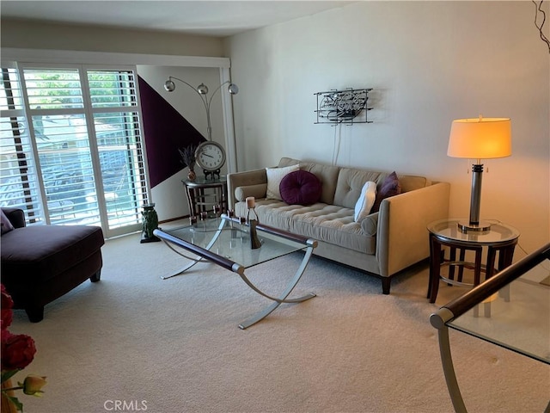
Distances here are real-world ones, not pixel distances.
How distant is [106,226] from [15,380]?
255 centimetres

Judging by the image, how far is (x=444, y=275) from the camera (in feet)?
10.7

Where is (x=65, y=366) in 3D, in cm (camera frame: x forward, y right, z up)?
(229, -120, -92)

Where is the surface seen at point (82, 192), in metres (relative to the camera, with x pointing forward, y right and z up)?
(4.34, -2.10, 0.15)

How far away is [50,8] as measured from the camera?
11.2ft

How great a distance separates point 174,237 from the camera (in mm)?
3102

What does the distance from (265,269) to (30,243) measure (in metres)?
1.85

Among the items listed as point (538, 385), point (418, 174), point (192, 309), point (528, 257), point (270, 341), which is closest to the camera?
point (528, 257)

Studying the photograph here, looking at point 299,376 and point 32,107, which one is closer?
point 299,376

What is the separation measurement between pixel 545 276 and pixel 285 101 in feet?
11.2

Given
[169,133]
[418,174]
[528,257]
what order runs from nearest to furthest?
1. [528,257]
2. [418,174]
3. [169,133]

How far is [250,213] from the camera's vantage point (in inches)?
136

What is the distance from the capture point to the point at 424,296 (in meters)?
2.93

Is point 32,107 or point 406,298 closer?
point 406,298

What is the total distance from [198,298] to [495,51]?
2869 mm

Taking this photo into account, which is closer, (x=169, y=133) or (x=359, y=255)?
(x=359, y=255)

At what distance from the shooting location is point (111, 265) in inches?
151

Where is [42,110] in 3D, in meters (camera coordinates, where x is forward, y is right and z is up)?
(3.98, -2.32, 0.96)

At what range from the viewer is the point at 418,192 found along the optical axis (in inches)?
120

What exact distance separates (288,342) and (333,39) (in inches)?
118

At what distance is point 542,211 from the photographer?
289cm

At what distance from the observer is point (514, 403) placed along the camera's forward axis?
187 cm

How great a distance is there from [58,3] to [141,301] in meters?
2.50
